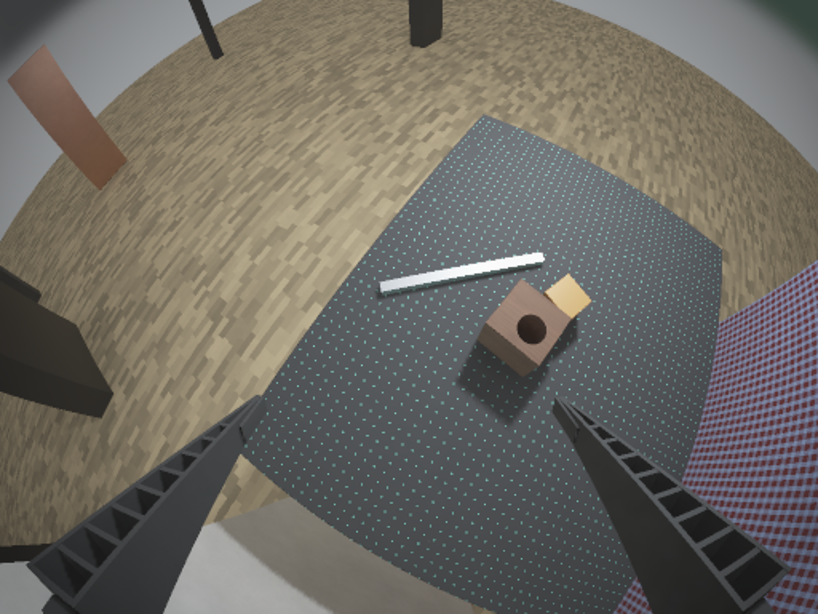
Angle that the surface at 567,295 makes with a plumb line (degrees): 90 deg
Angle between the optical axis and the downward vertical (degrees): 22 deg
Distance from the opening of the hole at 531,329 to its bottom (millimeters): 49 mm
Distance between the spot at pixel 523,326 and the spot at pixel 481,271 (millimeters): 93 mm
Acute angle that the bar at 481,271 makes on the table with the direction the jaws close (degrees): 12 deg
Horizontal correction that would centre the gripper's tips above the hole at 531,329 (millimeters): 160 mm
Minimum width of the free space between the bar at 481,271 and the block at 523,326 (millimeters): 41 mm
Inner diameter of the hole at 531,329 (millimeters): 35 mm
